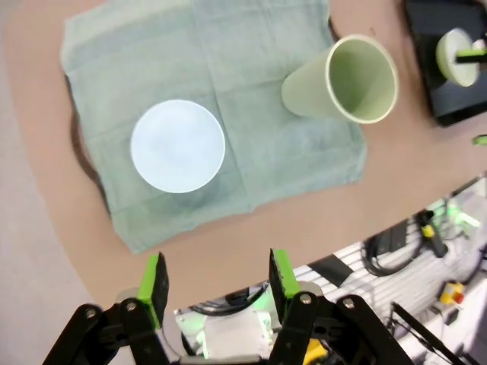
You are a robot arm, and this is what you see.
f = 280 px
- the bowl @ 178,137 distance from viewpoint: 13.7 in
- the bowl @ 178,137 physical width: 4.9 in
